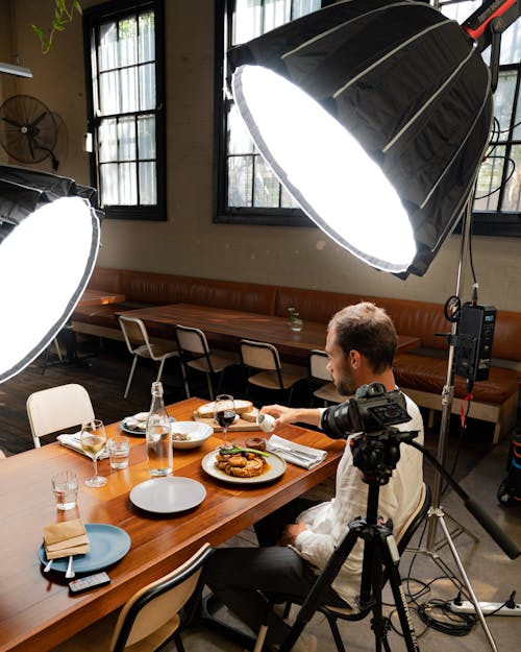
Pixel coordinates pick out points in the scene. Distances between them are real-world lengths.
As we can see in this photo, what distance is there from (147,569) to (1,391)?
438cm

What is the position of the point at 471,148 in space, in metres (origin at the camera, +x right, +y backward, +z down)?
(0.28, -0.68, -0.23)

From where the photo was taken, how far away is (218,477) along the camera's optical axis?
66.7 inches

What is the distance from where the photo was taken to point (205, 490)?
5.40ft

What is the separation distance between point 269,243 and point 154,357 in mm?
1912

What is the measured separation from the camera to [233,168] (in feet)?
19.4

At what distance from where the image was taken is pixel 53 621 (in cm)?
111

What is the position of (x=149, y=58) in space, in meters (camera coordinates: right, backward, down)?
(-1.39, -6.48, -3.33)

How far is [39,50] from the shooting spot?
7.81 meters

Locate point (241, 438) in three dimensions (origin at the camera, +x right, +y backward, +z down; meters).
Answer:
(-0.08, -2.07, 0.45)

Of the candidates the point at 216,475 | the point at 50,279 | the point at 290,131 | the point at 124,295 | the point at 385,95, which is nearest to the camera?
the point at 385,95

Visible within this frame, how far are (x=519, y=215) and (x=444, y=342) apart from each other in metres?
1.21

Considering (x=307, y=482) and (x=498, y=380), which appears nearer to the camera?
(x=307, y=482)

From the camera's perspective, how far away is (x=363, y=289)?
5.21m

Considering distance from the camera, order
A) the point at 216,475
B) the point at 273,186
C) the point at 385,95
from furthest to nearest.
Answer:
the point at 273,186 > the point at 216,475 > the point at 385,95

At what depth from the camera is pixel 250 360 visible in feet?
13.1

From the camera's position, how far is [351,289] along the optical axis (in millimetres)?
5273

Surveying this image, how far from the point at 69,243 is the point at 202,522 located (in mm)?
934

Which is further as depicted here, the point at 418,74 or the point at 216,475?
the point at 216,475

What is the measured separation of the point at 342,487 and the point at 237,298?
14.7 feet

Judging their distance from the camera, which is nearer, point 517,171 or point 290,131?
point 290,131

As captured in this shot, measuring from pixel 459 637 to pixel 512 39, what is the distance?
428 centimetres

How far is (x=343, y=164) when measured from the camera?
3.15 ft
